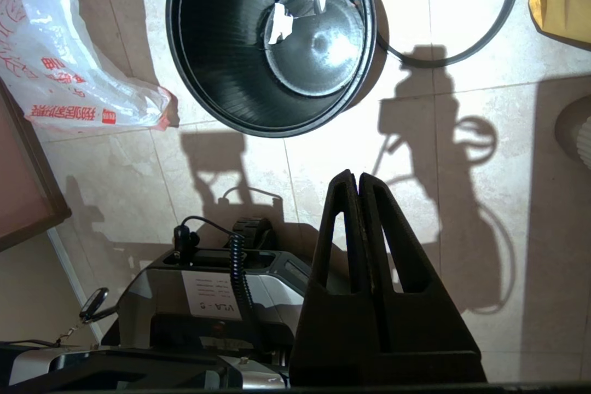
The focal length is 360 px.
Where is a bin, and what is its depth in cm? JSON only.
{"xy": [270, 60], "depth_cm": 67.6}
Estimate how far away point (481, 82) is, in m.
0.645
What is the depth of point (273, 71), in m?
0.681
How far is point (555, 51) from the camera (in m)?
0.609
